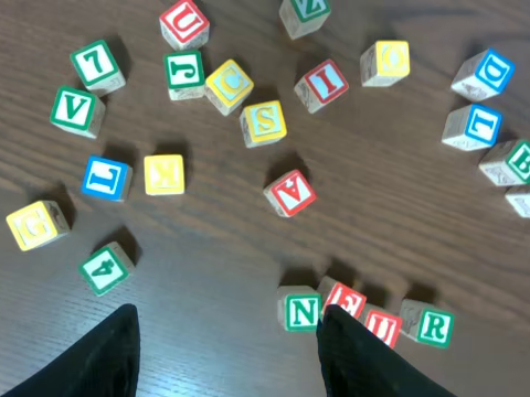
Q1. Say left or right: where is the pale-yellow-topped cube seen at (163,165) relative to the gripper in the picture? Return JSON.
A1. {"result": "left"}

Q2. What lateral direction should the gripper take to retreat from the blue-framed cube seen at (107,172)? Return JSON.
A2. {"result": "right"}

